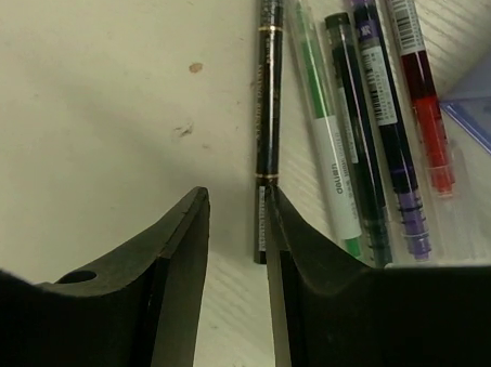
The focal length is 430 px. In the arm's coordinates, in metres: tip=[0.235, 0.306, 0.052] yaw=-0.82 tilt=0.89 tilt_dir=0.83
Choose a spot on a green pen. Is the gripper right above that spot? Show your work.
Green pen: pixel (320, 127)
Spot straight below the gripper: (245, 187)
Offset right in the picture ≈ 0.030 m
Offset up in the picture ≈ 0.024 m
Picture right, in the arm's axes = (cos(yaw), sin(yaw)) = (cos(-0.82), sin(-0.82)) = (0.682, -0.731)
Picture up, in the arm's axes = (-sin(yaw), cos(yaw)) = (0.731, 0.682)
Move = offset right × picture right + offset up × picture up = 0.030 × (0.682, -0.731) + 0.024 × (0.731, 0.682) = (0.038, -0.006) m
Target = tip + move = (0.235, 0.306) + (0.038, -0.006) = (0.273, 0.300) m
Distance to move = √(0.038² + (-0.006)²) = 0.038 m
Lined up (within 0.02 m)? 0.038 ≥ 0.02, so no
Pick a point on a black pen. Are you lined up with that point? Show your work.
Black pen: pixel (270, 73)
Spot straight below the gripper: (245, 187)
Offset right in the picture ≈ 0.010 m
Offset up in the picture ≈ 0.045 m
Picture right, in the arm's axes = (cos(yaw), sin(yaw)) = (cos(-0.82), sin(-0.82)) = (0.682, -0.731)
Picture up, in the arm's axes = (-sin(yaw), cos(yaw)) = (0.731, 0.682)
Move = offset right × picture right + offset up × picture up = 0.010 × (0.682, -0.731) + 0.045 × (0.731, 0.682) = (0.040, 0.023) m
Target = tip + move = (0.235, 0.306) + (0.040, 0.023) = (0.275, 0.329) m
Distance to move = √(0.040² + 0.023²) = 0.046 m
Lined up (within 0.02 m)? 0.046 ≥ 0.02, so no
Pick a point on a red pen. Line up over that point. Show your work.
Red pen: pixel (411, 62)
Spot straight below the gripper: (245, 187)
Offset right in the picture ≈ 0.064 m
Offset up in the picture ≈ 0.048 m
Picture right, in the arm's axes = (cos(yaw), sin(yaw)) = (cos(-0.82), sin(-0.82)) = (0.682, -0.731)
Picture up, in the arm's axes = (-sin(yaw), cos(yaw)) = (0.731, 0.682)
Move = offset right × picture right + offset up × picture up = 0.064 × (0.682, -0.731) + 0.048 × (0.731, 0.682) = (0.079, -0.014) m
Target = tip + move = (0.235, 0.306) + (0.079, -0.014) = (0.314, 0.292) m
Distance to move = √(0.079² + (-0.014)²) = 0.080 m
Lined up already (within 0.02 m)? 0.080 ≥ 0.02, so no
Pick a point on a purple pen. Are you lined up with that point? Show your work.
Purple pen: pixel (387, 127)
Spot straight below the gripper: (245, 187)
Offset right in the picture ≈ 0.056 m
Offset up in the picture ≈ 0.023 m
Picture right, in the arm's axes = (cos(yaw), sin(yaw)) = (cos(-0.82), sin(-0.82)) = (0.682, -0.731)
Picture up, in the arm's axes = (-sin(yaw), cos(yaw)) = (0.731, 0.682)
Move = offset right × picture right + offset up × picture up = 0.056 × (0.682, -0.731) + 0.023 × (0.731, 0.682) = (0.055, -0.025) m
Target = tip + move = (0.235, 0.306) + (0.055, -0.025) = (0.290, 0.281) m
Distance to move = √(0.055² + (-0.025)²) = 0.060 m
Lined up (within 0.02 m)? 0.060 ≥ 0.02, so no
